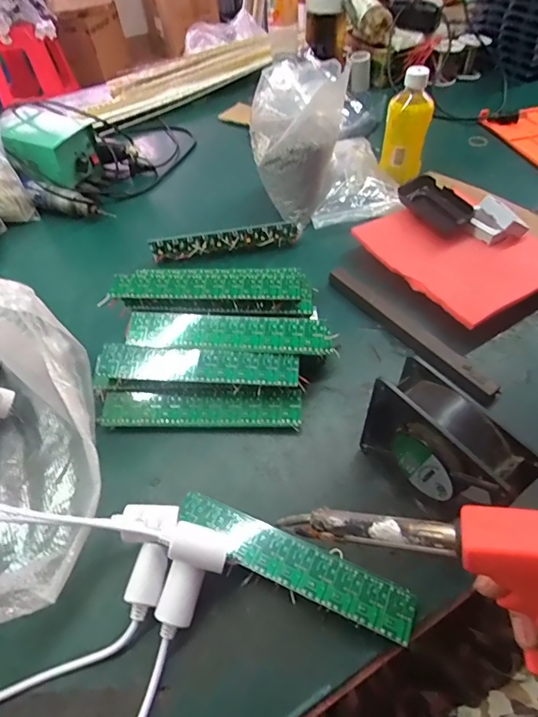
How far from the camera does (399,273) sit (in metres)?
0.526

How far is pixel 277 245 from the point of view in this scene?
1.997 ft

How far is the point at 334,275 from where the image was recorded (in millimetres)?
547

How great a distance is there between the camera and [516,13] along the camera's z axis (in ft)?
2.565

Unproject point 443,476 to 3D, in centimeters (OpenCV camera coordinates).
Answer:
(12.9, 8.7, 32.1)

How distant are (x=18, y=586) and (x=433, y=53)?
1.041m

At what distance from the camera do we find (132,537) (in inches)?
13.33

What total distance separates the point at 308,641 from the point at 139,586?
0.135 m

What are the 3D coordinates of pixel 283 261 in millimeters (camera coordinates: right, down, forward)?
(20, -136, 608)

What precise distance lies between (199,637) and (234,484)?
0.400 ft

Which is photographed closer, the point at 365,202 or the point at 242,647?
the point at 242,647

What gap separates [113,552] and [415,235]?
0.497 metres

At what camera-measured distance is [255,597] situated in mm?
345

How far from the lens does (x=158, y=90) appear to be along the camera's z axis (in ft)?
3.100

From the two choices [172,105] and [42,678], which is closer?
[42,678]

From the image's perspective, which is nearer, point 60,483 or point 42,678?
point 42,678

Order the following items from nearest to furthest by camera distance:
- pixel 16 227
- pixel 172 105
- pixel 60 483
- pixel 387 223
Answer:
1. pixel 60 483
2. pixel 387 223
3. pixel 16 227
4. pixel 172 105

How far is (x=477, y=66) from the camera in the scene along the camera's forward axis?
85.5 cm

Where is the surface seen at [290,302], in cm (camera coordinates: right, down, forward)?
(2.3, -5.9, 46.0)

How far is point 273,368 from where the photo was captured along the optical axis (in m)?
0.434

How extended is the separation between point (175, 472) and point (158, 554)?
8.7cm

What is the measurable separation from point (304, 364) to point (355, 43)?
2.617ft

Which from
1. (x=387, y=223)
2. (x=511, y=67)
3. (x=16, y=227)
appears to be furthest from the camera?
(x=511, y=67)
